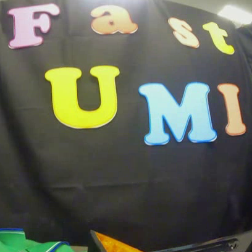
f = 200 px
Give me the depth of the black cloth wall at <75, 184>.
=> 83.1 centimetres.
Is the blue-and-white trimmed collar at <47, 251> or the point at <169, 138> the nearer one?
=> The blue-and-white trimmed collar at <47, 251>.
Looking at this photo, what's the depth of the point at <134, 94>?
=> 91.0 centimetres.
